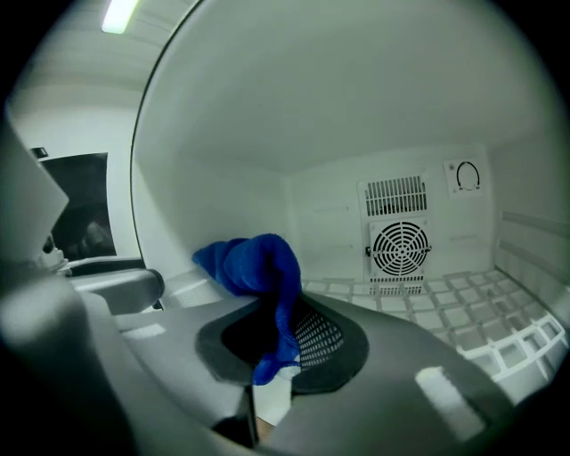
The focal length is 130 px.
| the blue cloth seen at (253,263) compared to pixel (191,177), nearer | The blue cloth seen at (253,263) |
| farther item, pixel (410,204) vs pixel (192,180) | Pixel (410,204) |
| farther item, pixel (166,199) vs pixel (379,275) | Pixel (379,275) |
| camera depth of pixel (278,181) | 216 mm |
